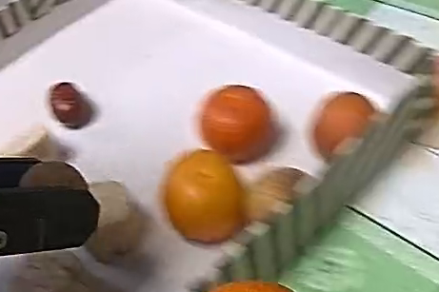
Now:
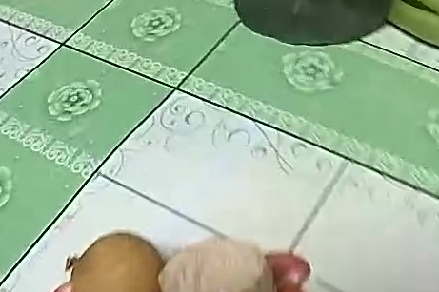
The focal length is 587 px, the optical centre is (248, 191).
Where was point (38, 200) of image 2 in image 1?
out of view
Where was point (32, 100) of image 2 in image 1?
out of view
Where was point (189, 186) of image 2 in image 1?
out of view
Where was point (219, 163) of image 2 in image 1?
out of view
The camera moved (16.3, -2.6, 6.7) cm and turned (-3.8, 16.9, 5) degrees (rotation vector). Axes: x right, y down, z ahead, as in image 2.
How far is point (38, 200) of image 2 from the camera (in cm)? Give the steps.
Match in image 1: out of view, so can't triangulate
Depth by eye ≈ 17.9 cm
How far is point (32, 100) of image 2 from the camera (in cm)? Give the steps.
Match in image 1: out of view, so can't triangulate
Depth by eye ≈ 20.8 cm
